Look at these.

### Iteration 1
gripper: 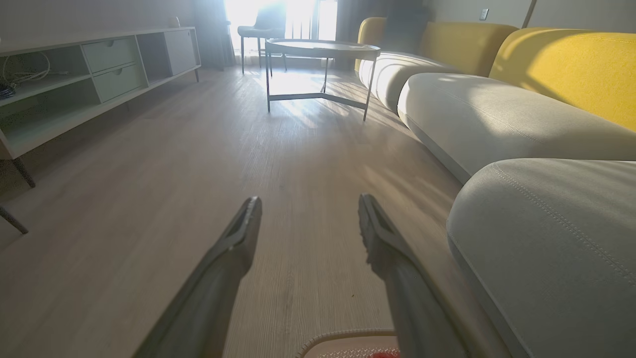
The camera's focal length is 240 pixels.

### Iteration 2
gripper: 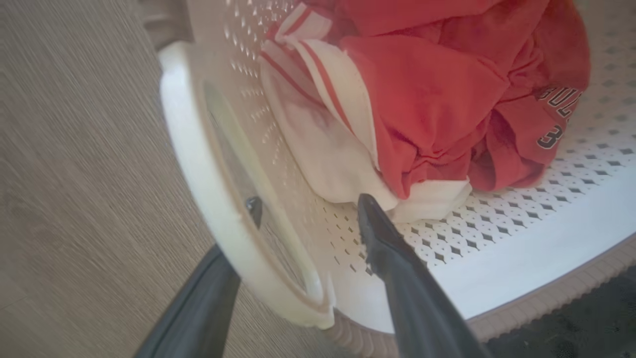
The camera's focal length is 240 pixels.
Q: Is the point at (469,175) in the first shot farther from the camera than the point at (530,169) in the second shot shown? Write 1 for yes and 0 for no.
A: 1
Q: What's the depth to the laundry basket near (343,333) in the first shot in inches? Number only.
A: 15.8
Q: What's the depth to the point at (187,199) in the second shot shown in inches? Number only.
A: 9.5
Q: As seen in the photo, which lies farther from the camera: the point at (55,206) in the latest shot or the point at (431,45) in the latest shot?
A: point at (55,206) in the latest shot
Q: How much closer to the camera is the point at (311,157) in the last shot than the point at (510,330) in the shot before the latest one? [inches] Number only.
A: 12.4
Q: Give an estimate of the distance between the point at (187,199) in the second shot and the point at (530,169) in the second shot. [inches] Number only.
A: 11.7
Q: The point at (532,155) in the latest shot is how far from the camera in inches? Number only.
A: 6.8
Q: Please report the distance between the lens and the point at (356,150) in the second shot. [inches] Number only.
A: 6.0
